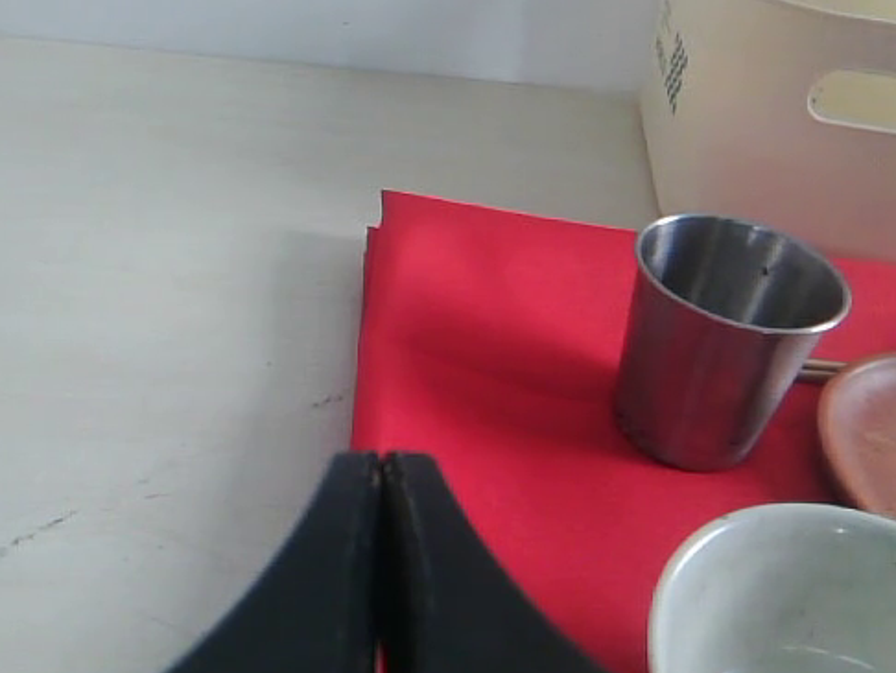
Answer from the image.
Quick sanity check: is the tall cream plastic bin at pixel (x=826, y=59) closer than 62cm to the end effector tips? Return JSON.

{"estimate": true}

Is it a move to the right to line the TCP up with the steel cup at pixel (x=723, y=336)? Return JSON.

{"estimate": true}

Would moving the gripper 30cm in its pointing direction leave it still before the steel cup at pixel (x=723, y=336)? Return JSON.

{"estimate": false}

